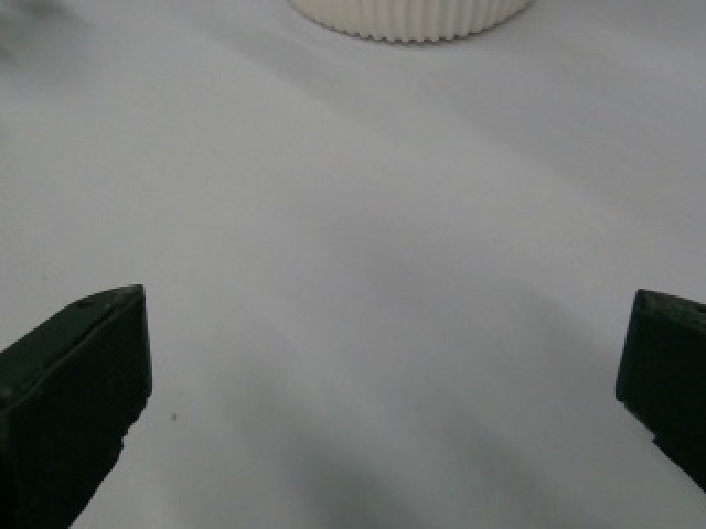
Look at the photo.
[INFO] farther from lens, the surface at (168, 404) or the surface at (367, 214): surface at (367, 214)
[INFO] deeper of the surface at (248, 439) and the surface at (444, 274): surface at (444, 274)
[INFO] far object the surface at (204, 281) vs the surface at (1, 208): surface at (1, 208)
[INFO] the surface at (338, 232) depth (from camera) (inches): 6.7
